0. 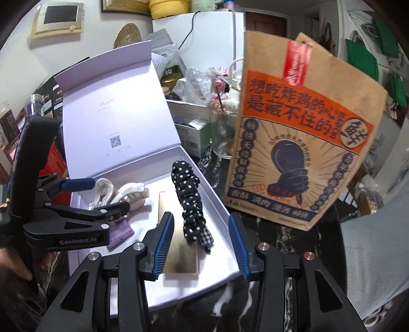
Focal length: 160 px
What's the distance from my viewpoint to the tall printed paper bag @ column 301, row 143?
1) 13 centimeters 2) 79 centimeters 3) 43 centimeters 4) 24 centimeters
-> 1)
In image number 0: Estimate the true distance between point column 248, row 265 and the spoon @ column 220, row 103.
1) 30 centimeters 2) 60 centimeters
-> 1)
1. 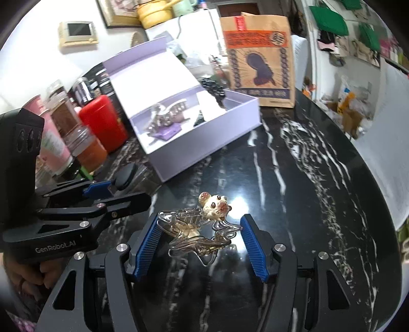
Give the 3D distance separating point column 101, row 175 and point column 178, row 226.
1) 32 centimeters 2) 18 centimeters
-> 1)
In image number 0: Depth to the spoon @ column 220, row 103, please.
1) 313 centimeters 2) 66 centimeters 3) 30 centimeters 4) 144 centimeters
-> 3)
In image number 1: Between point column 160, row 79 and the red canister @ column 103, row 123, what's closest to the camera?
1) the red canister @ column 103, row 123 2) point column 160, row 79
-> 1)
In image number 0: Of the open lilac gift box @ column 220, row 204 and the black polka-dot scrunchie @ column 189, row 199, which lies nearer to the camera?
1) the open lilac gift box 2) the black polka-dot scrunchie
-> 2)
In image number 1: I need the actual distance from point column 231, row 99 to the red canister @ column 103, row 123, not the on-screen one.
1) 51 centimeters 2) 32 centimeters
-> 2)
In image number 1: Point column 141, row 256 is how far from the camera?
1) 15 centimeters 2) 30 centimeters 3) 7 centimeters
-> 3)
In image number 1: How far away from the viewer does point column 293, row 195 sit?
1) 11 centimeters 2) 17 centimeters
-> 2)
